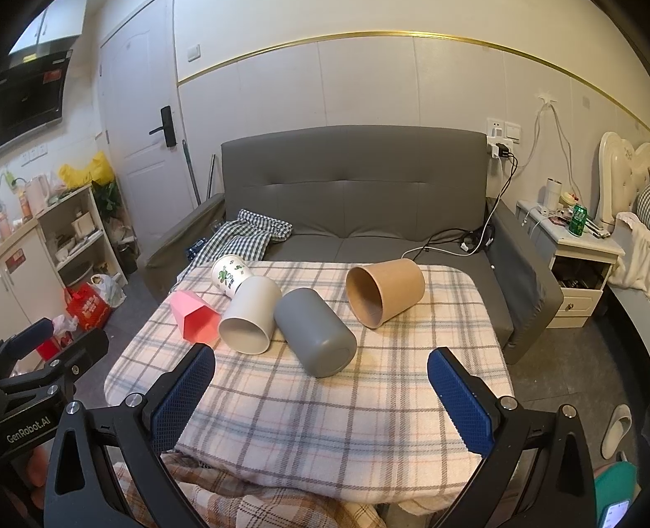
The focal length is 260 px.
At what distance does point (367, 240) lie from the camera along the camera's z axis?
996 mm

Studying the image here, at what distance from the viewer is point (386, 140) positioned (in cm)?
86.9

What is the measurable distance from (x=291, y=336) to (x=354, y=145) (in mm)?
838

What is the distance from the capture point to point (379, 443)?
0.21 meters

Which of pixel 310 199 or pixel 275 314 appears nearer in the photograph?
pixel 275 314

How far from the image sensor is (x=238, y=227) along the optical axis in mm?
1020

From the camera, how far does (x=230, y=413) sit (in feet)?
0.80

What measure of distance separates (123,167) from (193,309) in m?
1.85

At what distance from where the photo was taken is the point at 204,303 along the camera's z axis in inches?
13.28

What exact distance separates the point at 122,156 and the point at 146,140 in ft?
1.16

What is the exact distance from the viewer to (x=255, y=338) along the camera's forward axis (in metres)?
0.33

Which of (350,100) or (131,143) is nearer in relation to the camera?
(350,100)

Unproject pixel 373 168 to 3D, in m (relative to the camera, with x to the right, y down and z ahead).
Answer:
(0.186, -0.370, 0.924)

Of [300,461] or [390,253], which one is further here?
[390,253]

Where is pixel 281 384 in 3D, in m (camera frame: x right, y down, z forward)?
(-0.053, 0.146, 0.281)

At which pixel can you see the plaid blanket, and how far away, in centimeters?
[322, 409], 24.9 centimeters

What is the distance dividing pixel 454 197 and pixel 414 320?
2.368 feet

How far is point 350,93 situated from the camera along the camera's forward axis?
883 mm
